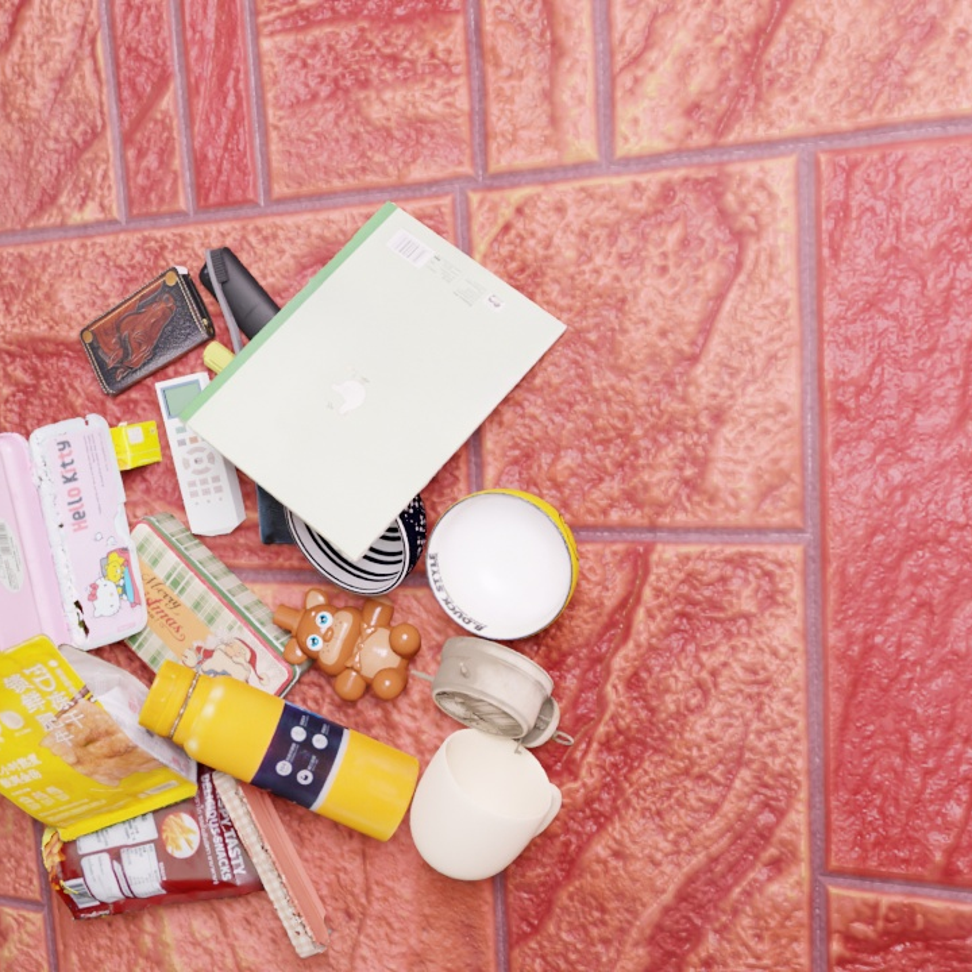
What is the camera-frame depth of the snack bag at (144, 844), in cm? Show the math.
Edge pixels: (61, 897), (236, 828)
Actual span across the view ≈ 17.8 cm
Span in pixels = √((236 − 61)² + (897 − 828)²) = 188 px
Focal length ≈ 1240 px
Distance from the camera = focal length × actual span / span in pixels = 1240 × 17.8 / 188 = 117.4 cm
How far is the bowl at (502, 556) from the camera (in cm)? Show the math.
Edge pixels: (425, 564), (578, 564)
Actual span across the view ≈ 12.0 cm
Span in pixels = 578 − 425 = 153 px
Distance from the camera = focal length × actual span / span in pixels = 1240 × 12.0 / 153 = 97.3 cm
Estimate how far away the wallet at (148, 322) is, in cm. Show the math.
Edge pixels: (90, 363), (201, 296)
Actual span across the view ≈ 11.7 cm
Span in pixels = √((201 − 90)² + (363 − 296)²) = 130 px
Distance from the camera = focal length × actual span / span in pixels = 1240 × 11.7 / 130 = 111.6 cm
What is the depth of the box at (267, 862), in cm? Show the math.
Edge pixels: (226, 773), (315, 954)
Actual span across the view ≈ 18.1 cm
Span in pixels = √((315 − 226)² + (954 − 773)²) = 202 px
Distance from the camera = focal length × actual span / span in pixels = 1240 × 18.1 / 202 = 111.1 cm
